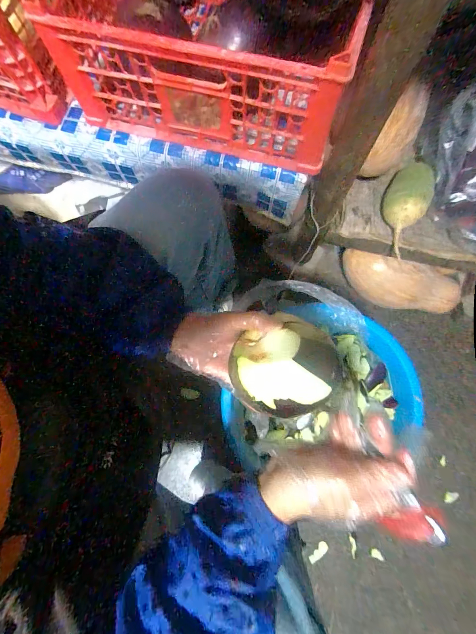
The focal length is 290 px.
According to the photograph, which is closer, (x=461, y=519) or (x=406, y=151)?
(x=406, y=151)

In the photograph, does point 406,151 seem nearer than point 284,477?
No

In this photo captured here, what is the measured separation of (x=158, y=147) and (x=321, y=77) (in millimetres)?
244

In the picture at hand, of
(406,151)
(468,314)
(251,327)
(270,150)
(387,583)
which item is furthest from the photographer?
(468,314)

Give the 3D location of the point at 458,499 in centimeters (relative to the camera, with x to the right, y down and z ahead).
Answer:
(54.7, 45.3, 72.4)

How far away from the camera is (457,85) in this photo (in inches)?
17.38

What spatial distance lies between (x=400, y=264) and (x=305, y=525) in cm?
70.1

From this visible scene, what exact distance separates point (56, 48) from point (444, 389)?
102.4 centimetres

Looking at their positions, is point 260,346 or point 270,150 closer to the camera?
point 260,346

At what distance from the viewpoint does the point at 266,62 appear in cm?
28.9

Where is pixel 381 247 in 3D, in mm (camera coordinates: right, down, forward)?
(295, -142, 599)

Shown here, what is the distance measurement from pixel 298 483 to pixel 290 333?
0.436ft

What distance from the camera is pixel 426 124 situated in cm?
49.4

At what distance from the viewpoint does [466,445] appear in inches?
29.63

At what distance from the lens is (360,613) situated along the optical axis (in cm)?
65.5

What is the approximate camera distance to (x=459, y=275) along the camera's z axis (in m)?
0.741

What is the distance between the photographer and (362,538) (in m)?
0.733

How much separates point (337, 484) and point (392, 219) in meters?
0.497

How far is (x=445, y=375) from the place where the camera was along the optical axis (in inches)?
30.99

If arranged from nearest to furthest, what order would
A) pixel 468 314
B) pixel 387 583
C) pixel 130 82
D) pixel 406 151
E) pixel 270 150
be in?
pixel 130 82 < pixel 270 150 < pixel 406 151 < pixel 387 583 < pixel 468 314

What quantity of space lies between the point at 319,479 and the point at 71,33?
51.6 centimetres

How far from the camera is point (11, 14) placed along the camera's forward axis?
336mm

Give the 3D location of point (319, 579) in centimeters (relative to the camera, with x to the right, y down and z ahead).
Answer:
(19.3, 62.5, 69.5)
